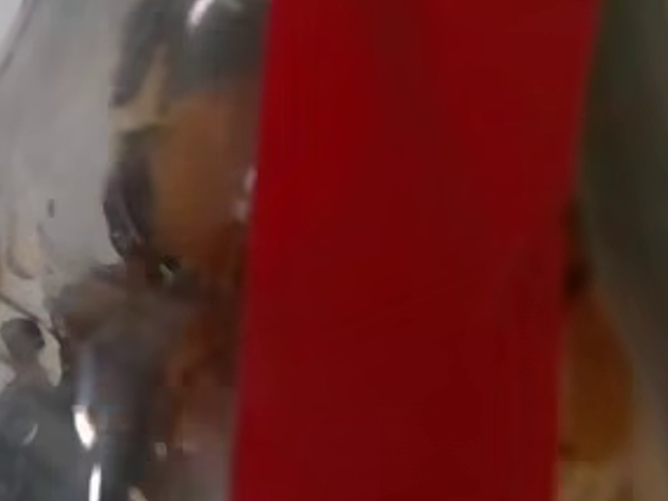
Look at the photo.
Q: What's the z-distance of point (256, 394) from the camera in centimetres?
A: 8.0 cm
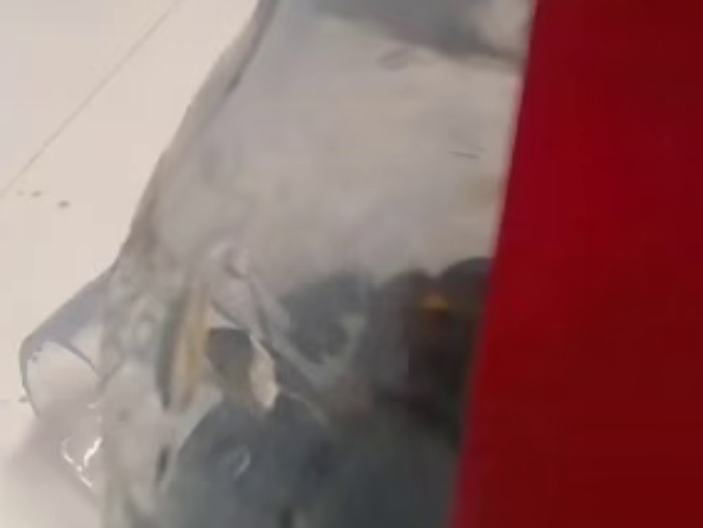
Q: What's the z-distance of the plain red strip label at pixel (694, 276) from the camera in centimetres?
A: 5.6 cm
